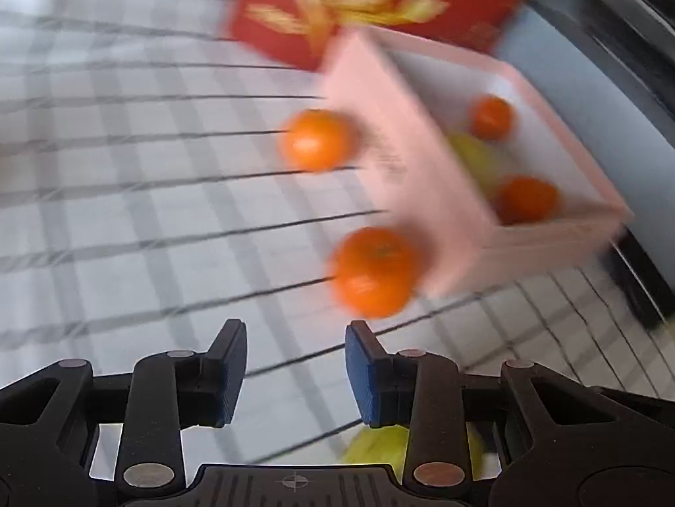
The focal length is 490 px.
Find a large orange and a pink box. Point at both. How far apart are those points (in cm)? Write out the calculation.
Large orange: pixel (374, 264), depth ≈ 23.6 cm
Pink box: pixel (458, 240), depth ≈ 26.3 cm
Gap across the image ≈ 5.3 cm
Depth gap = 26.3 - 23.6 = 2.7 cm
Straight-line distance = sqrt(gap across the image^2 + depth gap^2) = sqrt(5.3^2 + 2.7^2) = 5.9 cm
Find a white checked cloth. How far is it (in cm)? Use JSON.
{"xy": [22, 154], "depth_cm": 24.5}
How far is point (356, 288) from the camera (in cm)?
23.7
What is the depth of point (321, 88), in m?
0.383
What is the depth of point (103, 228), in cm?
23.6
